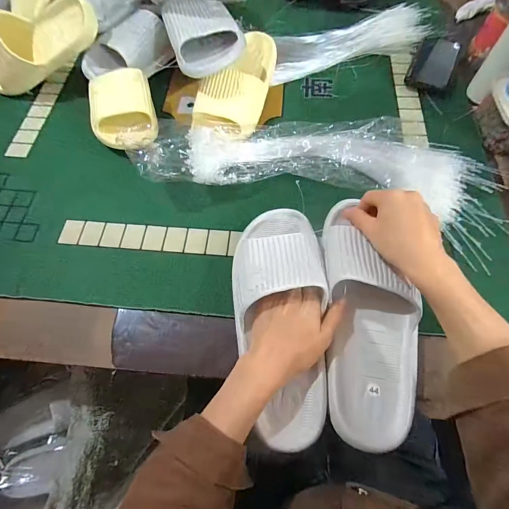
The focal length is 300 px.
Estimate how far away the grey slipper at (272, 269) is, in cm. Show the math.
Edge pixels: (275, 209), (294, 453)
Actual size across the view ≈ 28.3 cm
Size in the image = sqrt((294 - 275)^2 + (453 - 209)^2) = 245 px
Depth = focal length * actual size / size in the image = 300 * 28.3 / 245 = 34.7 cm
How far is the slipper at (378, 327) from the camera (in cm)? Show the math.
Edge pixels: (357, 199), (367, 451)
Actual size across the view ≈ 29.2 cm
Size in the image = sqrt((367 - 357)^2 + (451 - 199)^2) = 252 px
Depth = focal length * actual size / size in the image = 300 * 29.2 / 252 = 34.8 cm
